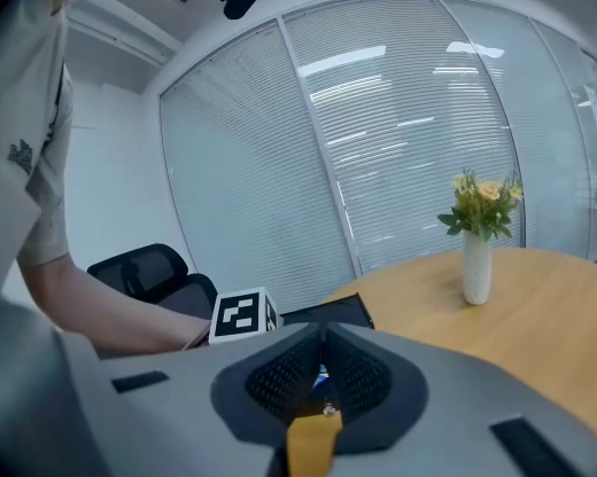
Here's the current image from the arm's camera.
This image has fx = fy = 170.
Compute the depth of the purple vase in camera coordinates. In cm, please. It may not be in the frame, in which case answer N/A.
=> N/A
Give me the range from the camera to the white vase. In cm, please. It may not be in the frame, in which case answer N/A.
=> 27.4 centimeters
